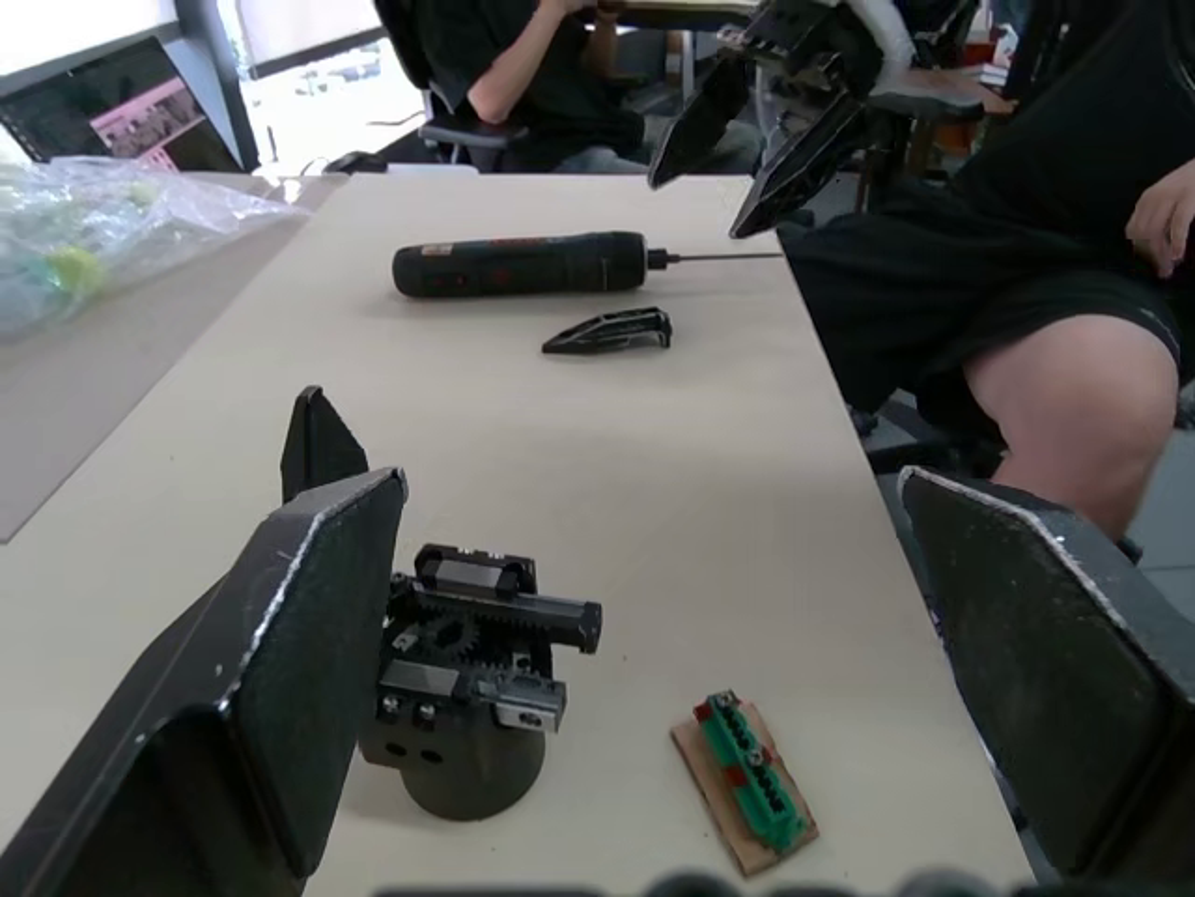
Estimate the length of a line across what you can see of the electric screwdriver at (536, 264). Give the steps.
Real size ≈ 29.3 cm
Opposite edges: (392, 270), (779, 255)
Size in the image = √((779 - 392)² + (270 - 255)²) = 387 px
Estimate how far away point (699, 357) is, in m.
0.440
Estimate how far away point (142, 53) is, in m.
1.003
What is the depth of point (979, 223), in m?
0.895
